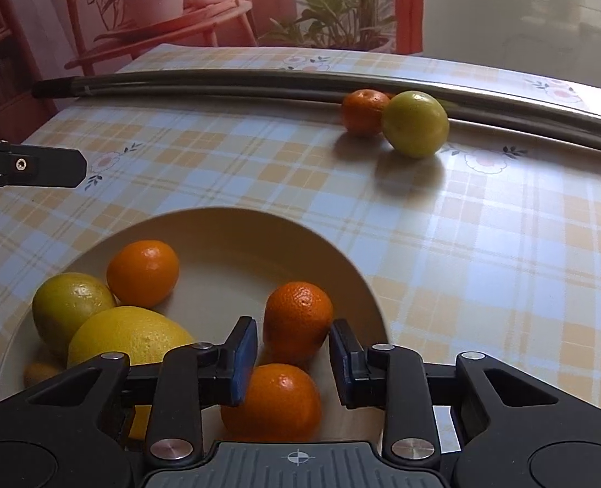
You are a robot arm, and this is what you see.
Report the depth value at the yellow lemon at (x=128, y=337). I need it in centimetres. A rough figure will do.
15 cm.
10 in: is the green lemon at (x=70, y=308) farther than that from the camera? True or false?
False.
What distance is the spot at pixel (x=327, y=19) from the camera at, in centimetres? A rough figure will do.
95 cm.
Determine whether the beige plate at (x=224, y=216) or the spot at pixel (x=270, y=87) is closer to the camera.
The beige plate at (x=224, y=216).
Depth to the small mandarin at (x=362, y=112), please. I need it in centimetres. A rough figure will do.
29 cm.
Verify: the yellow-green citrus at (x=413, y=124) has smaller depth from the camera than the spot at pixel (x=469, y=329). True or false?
False.
